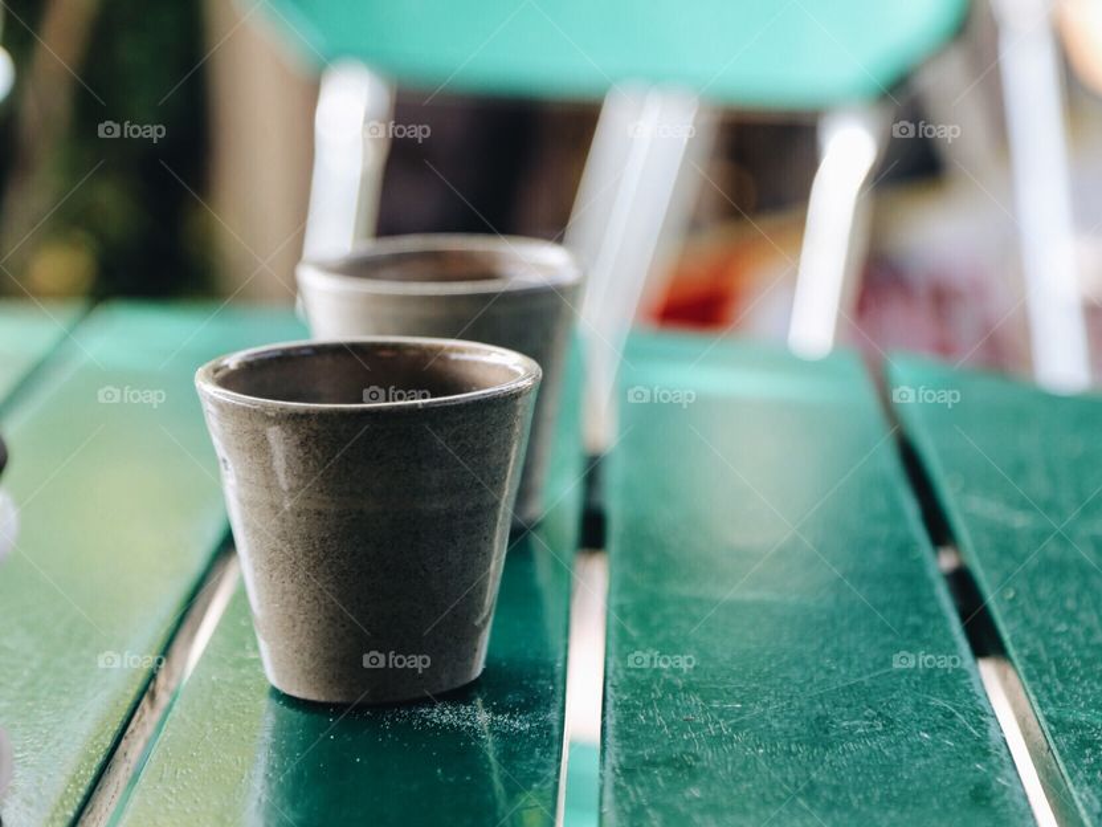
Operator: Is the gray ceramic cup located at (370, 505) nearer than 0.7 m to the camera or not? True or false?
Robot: true
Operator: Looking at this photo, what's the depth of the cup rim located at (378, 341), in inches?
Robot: Around 23.8 in.
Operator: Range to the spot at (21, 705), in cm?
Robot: 56.8 cm, roughly.
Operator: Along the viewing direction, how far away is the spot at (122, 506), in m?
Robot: The depth is 0.725 m.
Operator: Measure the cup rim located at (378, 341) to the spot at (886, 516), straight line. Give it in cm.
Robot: About 20.7 cm apart.
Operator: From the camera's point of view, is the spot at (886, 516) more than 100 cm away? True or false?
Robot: false
